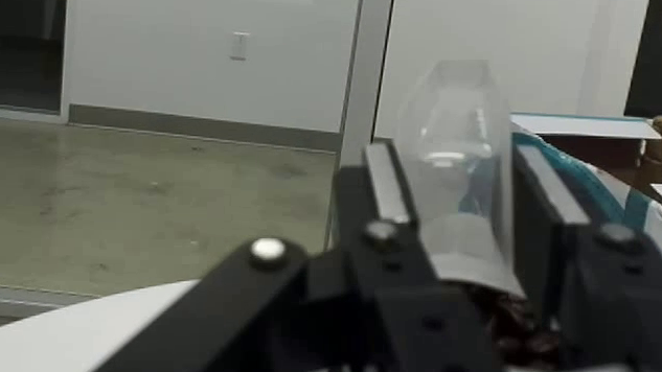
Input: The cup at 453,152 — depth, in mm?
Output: 168 millimeters.
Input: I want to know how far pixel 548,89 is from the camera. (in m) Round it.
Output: 2.96 meters.
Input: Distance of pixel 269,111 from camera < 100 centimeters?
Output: No.
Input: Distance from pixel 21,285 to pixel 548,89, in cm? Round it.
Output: 203 centimeters.
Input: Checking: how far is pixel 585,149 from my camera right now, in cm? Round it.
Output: 60 centimeters.
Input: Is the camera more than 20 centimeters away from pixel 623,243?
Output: No.
